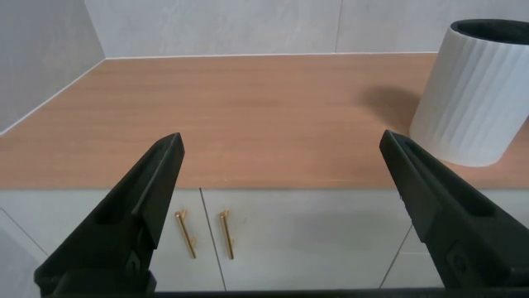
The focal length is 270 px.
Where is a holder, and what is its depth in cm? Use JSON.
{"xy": [474, 91], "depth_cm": 37.4}
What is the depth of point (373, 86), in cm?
69.8
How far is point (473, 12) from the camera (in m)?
0.80
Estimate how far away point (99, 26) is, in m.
0.85
